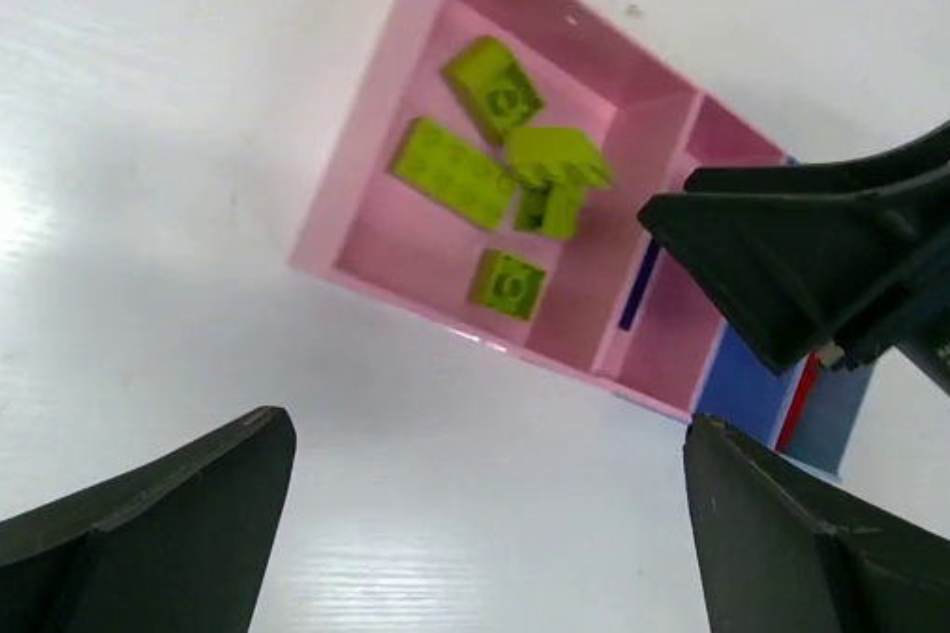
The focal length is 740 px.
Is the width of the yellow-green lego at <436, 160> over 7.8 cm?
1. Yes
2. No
2. No
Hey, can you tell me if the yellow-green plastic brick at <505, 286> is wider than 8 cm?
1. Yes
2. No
2. No
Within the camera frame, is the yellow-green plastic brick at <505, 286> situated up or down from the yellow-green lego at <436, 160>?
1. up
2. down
2. down
